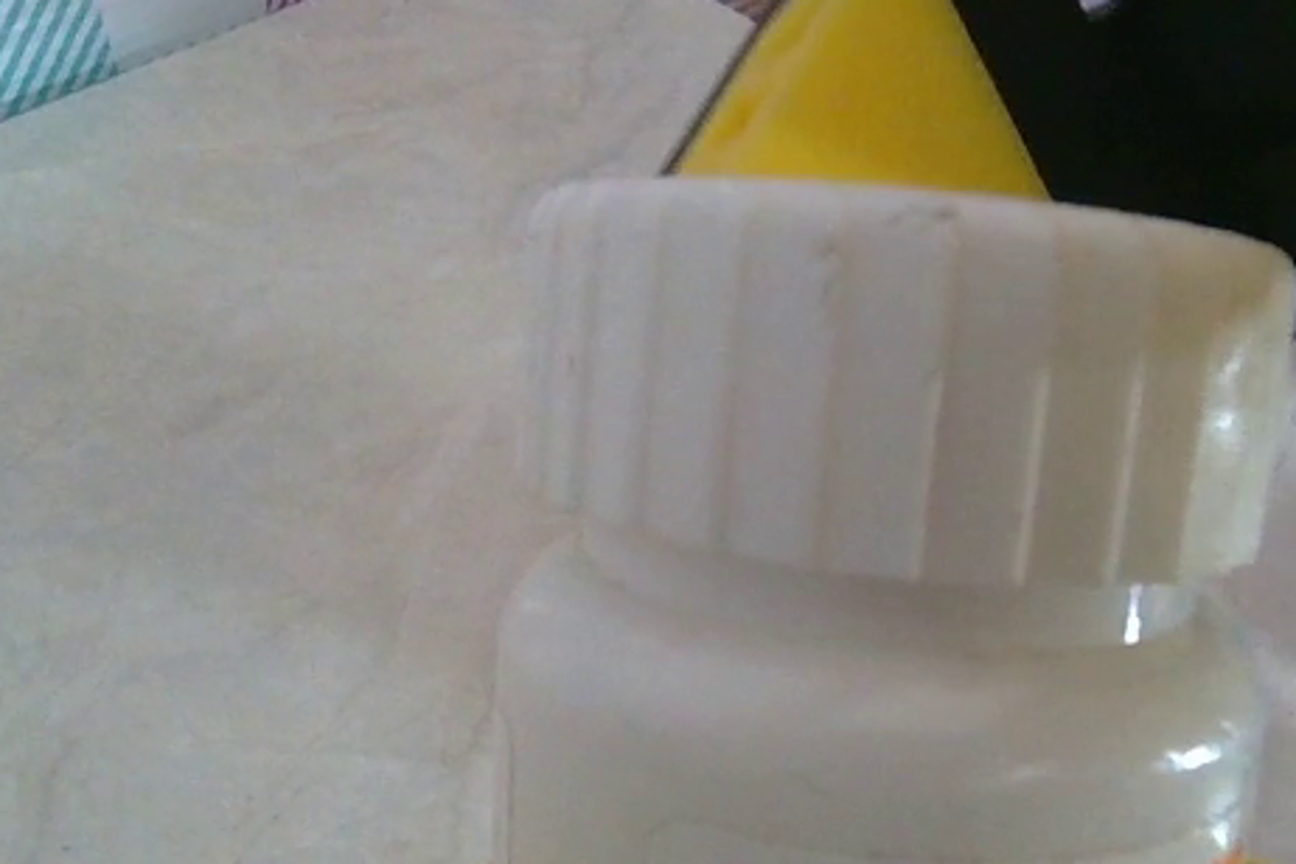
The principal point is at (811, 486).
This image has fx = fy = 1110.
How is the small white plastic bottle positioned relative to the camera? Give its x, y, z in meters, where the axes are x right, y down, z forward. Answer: [0.003, 0.010, 0.052]
